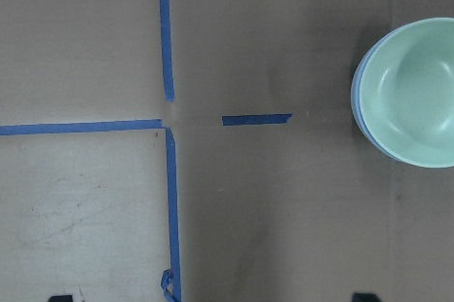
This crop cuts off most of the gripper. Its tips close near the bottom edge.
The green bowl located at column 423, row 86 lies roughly 40.6 centimeters from the fingertips.
